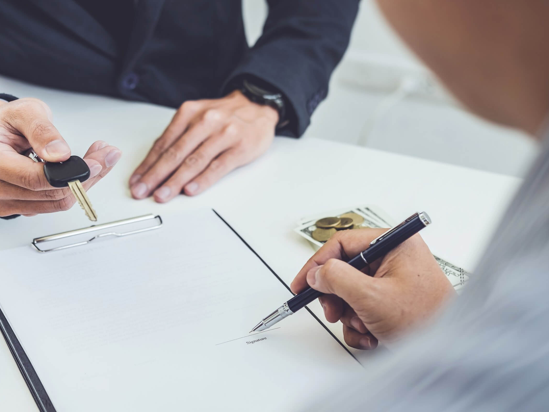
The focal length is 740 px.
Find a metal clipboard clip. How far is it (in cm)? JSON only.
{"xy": [103, 231], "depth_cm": 60.0}
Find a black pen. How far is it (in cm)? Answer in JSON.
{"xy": [355, 262], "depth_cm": 50.4}
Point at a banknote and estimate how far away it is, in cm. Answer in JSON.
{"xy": [376, 222], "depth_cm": 63.2}
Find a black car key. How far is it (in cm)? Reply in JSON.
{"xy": [70, 180], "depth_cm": 49.1}
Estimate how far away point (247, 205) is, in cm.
66.2
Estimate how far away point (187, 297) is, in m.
0.53
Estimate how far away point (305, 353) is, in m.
0.49
